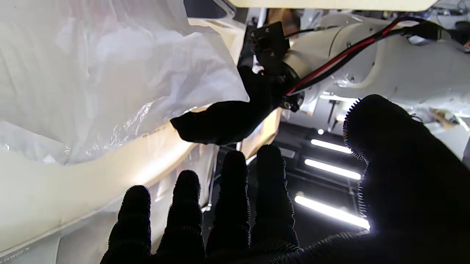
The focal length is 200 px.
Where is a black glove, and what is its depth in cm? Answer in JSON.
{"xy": [219, 125], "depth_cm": 21.7}
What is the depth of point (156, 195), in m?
0.686
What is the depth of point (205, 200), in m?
1.167
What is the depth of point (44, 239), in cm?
40.2
